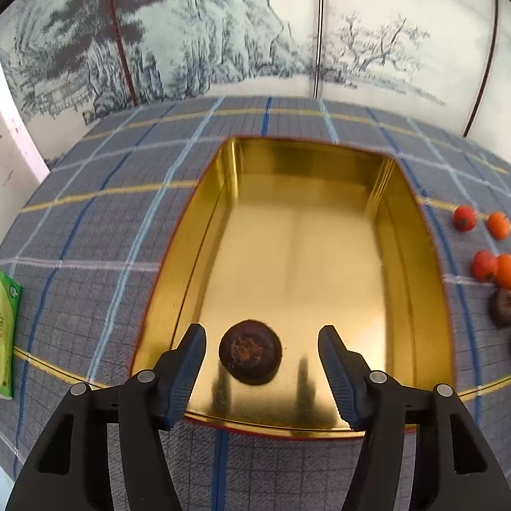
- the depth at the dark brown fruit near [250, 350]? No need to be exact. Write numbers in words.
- One hundred thirty-two millimetres
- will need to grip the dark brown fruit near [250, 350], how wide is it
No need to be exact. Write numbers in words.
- Thirty-seven millimetres
